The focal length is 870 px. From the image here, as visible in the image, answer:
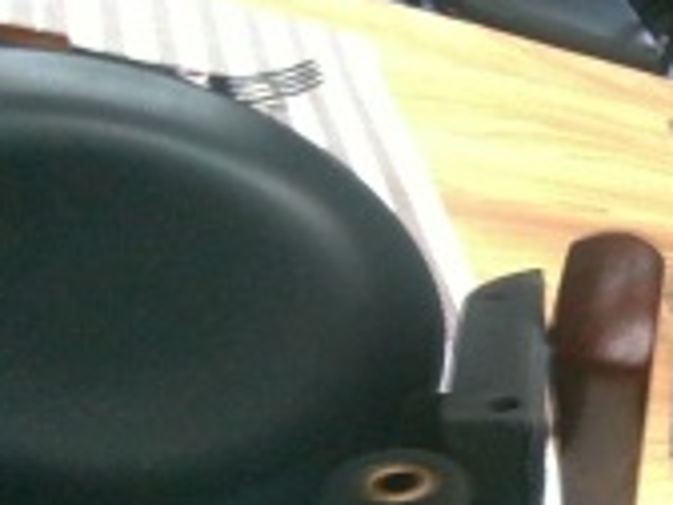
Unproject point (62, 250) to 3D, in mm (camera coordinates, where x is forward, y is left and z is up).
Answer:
(308, 85, 0)

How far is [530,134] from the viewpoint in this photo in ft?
1.638

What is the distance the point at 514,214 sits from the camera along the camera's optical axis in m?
0.426

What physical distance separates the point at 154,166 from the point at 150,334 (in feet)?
0.271

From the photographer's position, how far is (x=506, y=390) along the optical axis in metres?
0.079

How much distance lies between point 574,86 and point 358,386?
0.362 metres

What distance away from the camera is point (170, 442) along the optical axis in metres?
0.261

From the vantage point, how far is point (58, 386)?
267 mm

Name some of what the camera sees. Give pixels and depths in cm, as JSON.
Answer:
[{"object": "knife", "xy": [602, 382], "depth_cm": 9.0}]

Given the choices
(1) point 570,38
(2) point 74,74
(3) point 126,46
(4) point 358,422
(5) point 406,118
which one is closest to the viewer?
(4) point 358,422

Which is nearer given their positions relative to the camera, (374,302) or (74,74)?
(374,302)

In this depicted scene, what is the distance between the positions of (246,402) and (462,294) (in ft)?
0.392

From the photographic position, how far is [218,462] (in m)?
0.256

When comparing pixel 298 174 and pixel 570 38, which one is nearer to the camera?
pixel 298 174

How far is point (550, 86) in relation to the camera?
0.561 metres

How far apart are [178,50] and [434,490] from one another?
39.5cm

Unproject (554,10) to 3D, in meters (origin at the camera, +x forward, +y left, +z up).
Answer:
(1.189, -0.301, 0.335)

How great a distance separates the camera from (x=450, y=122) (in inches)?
18.73
